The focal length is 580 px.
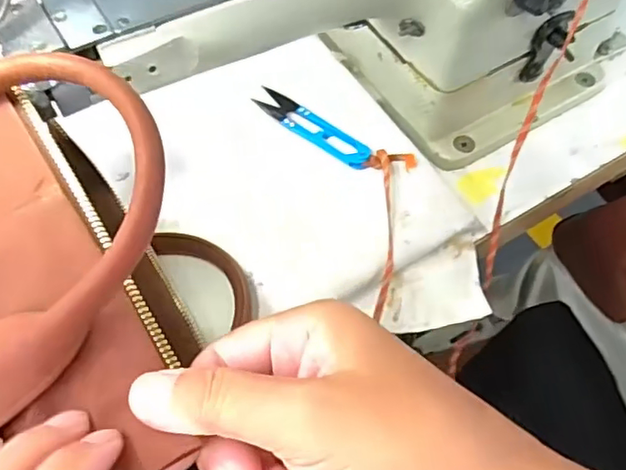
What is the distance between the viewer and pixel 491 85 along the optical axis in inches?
15.89

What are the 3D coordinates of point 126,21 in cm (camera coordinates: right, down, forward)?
(-8.7, -9.9, 27.0)

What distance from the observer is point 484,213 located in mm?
395

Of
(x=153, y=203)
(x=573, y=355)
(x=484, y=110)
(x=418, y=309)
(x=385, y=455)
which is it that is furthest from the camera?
(x=573, y=355)

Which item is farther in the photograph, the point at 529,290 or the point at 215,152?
the point at 529,290

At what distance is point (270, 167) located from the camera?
0.399m

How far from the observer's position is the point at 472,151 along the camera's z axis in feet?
1.365

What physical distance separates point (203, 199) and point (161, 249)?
0.201 ft

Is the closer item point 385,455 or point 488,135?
point 385,455

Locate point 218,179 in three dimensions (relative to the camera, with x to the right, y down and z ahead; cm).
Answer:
(-6.4, -3.8, 39.3)

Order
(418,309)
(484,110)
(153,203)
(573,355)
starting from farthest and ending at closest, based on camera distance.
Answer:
(573,355) > (484,110) > (418,309) > (153,203)

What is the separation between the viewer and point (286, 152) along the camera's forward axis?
402 millimetres

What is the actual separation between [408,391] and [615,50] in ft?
1.390

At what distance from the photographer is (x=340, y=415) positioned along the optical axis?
0.173 metres

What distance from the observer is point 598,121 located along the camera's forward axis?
1.472 ft

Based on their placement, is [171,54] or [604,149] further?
[604,149]

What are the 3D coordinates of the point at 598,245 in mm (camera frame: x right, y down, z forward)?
(255, 10, 512)

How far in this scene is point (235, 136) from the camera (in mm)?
407

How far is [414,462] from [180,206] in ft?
0.831

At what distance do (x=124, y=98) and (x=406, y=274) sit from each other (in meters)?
0.219

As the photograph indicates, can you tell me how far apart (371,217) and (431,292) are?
0.207 feet

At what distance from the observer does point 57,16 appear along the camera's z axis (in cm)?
26.7

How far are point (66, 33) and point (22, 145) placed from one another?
62mm
